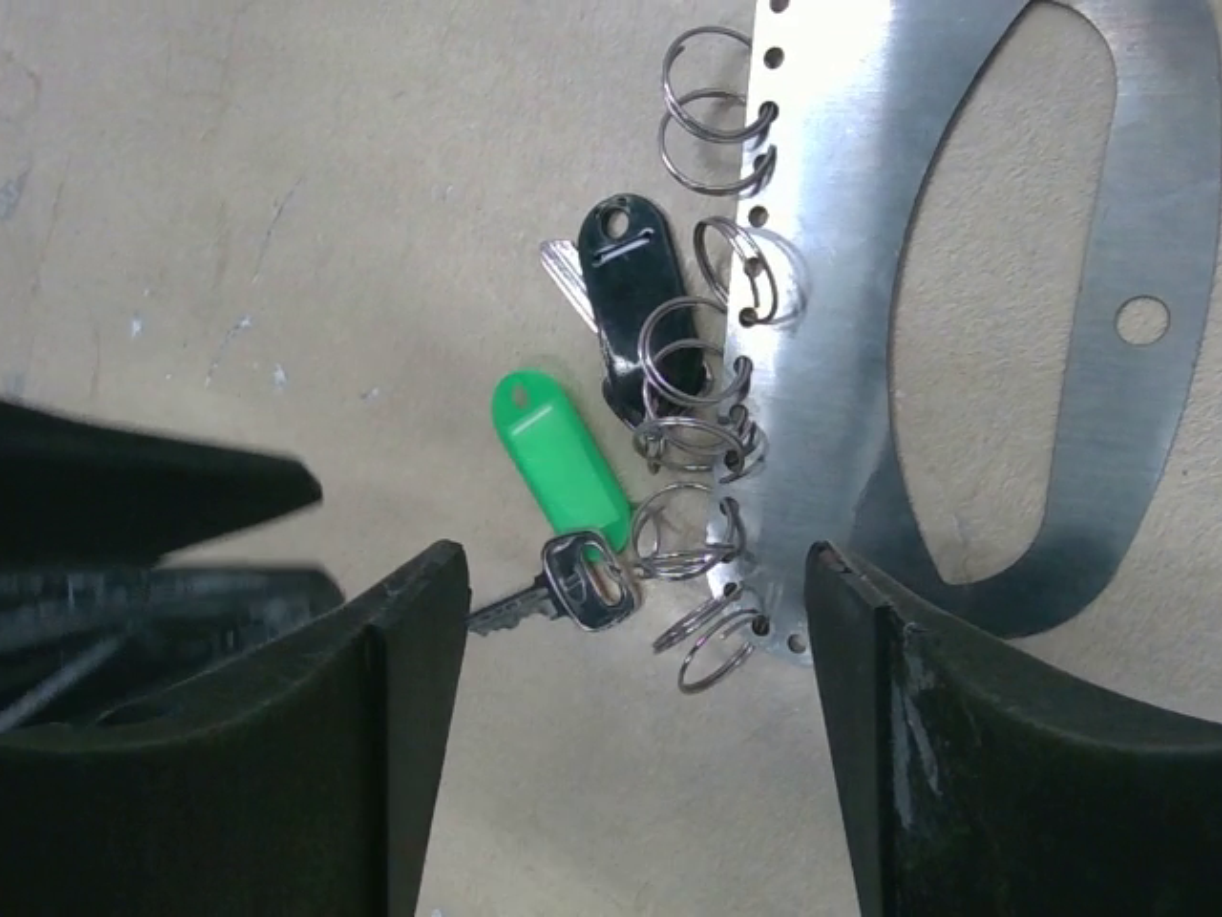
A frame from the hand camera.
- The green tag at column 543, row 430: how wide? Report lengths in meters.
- Around 0.019 meters across.
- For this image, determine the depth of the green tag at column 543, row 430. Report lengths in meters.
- Around 0.190 meters.
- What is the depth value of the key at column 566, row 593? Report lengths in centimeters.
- About 20.1 centimeters.
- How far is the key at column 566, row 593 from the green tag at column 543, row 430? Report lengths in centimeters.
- ~4.0 centimeters
